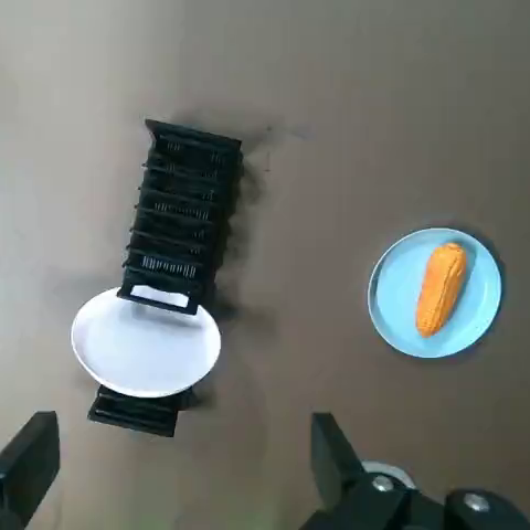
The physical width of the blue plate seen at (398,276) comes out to 18.3 centimetres.
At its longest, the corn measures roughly 13.2 centimetres.
